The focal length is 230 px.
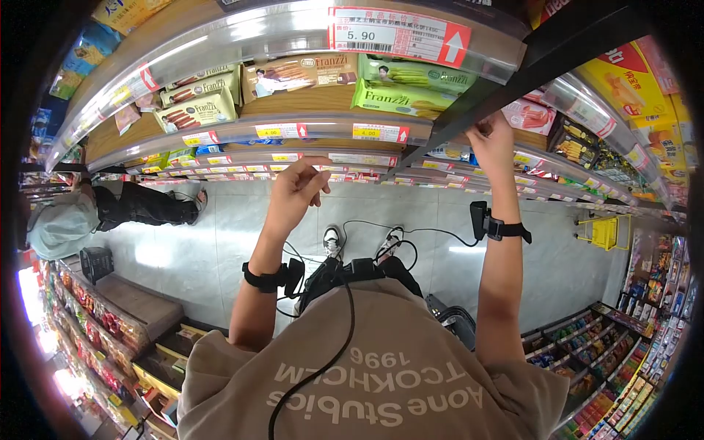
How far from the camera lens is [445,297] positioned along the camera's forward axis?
154.3cm

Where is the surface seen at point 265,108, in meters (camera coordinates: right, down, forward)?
(-0.165, -0.200, 0.328)

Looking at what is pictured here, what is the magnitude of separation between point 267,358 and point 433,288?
4.719 feet

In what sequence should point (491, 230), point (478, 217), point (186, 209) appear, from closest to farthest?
point (491, 230) → point (478, 217) → point (186, 209)

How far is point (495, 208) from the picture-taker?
0.324 metres

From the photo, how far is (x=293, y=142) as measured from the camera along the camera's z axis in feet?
1.870

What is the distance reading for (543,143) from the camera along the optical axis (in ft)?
1.134

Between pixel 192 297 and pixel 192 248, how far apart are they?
0.455 m

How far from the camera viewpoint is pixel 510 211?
0.994ft

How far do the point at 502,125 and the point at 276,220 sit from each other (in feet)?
1.216

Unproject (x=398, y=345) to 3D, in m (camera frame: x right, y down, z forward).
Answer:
(0.059, 0.192, 0.317)

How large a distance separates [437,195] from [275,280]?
49.93 inches

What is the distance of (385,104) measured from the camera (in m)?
0.304

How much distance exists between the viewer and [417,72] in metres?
0.285

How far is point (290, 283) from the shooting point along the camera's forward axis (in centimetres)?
39.8

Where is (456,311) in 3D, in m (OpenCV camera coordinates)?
(0.516, 0.469, 1.076)

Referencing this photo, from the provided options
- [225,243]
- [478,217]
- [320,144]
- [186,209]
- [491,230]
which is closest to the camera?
[491,230]

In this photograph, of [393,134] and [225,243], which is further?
[225,243]

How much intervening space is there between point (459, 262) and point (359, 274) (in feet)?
4.099

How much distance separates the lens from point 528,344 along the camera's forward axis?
4.412 feet

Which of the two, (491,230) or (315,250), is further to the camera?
(315,250)

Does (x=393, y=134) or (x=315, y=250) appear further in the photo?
(x=315, y=250)

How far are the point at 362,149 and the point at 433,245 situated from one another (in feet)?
3.432
